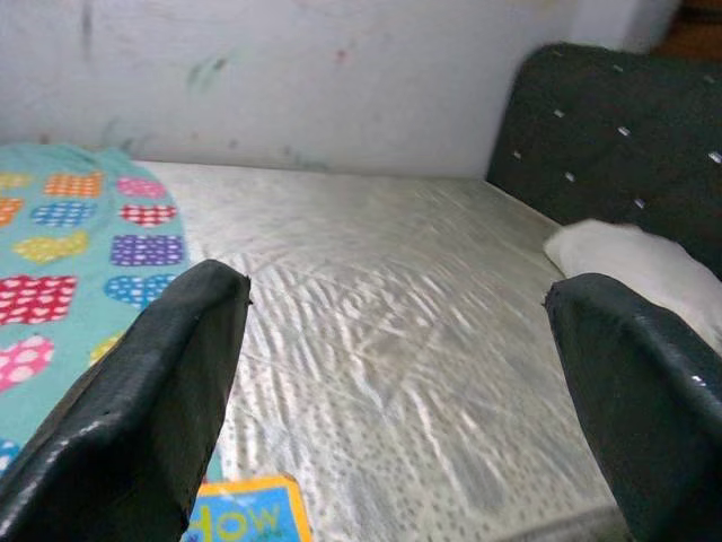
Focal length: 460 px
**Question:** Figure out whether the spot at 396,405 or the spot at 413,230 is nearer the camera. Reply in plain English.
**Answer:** Comparing how far the spot at 413,230 and the spot at 396,405 are from the camera, the nearer is the spot at 396,405.

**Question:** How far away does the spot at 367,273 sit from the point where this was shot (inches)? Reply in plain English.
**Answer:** The distance between the lens and the spot at 367,273 is 39.1 inches.

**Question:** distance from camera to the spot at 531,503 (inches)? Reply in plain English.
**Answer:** In this image, the depth of the spot at 531,503 is roughly 22.5 inches.

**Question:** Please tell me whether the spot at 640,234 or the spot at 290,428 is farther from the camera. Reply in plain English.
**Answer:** Of the spot at 640,234 and the spot at 290,428, the one with the larger depth is the spot at 640,234.

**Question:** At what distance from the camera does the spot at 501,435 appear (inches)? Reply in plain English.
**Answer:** The z-distance from the camera to the spot at 501,435 is 25.9 inches.

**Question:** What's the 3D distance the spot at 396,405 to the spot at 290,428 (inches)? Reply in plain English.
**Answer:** Going straight from the spot at 396,405 to the spot at 290,428 covers 6.0 inches.

